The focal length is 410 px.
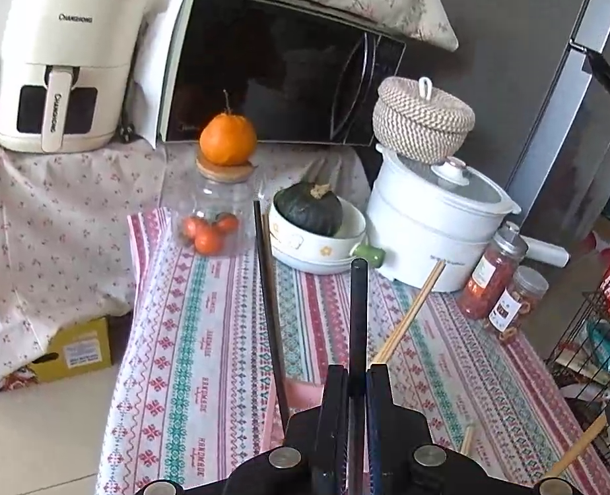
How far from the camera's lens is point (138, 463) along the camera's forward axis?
30.1cm

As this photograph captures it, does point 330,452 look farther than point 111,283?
No

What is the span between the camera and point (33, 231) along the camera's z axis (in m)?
0.563

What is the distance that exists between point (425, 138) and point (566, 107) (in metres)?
0.346

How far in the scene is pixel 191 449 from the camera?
331 millimetres

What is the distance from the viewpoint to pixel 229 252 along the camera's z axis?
0.607m

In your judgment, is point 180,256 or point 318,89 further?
point 318,89

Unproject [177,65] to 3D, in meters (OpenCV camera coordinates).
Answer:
(-0.193, -0.266, 0.533)

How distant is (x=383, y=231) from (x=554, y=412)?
385mm

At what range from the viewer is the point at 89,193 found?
60.1 centimetres

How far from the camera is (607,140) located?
868mm

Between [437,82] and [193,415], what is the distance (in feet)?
2.892

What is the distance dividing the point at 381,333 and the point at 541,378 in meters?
0.268

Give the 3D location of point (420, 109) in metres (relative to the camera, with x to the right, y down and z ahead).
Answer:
(0.168, -0.211, 0.568)

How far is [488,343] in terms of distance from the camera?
0.573 m

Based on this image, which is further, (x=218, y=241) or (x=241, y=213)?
(x=241, y=213)

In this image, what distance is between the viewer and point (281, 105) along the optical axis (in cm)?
69.1
